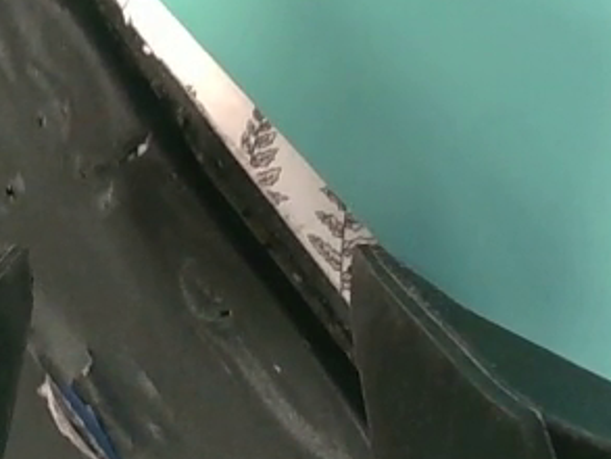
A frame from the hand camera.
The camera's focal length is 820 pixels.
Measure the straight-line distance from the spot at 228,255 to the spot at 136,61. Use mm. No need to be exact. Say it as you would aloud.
forty-four millimetres
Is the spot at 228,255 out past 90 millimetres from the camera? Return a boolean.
true
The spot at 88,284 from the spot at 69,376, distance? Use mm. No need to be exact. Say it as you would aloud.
twenty-six millimetres
